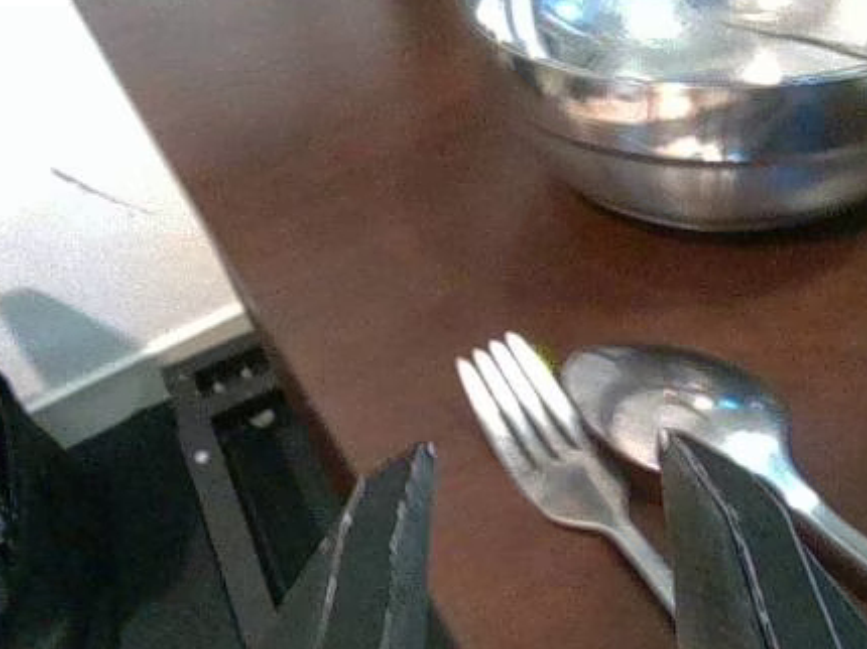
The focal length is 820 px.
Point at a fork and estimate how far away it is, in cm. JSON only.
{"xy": [543, 446], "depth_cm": 20.7}
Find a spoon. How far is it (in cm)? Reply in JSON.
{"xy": [634, 392], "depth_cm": 20.6}
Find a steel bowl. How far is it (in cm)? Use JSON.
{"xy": [732, 53], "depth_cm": 27.2}
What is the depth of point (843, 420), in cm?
20.0
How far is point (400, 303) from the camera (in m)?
0.259
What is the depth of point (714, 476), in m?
0.093
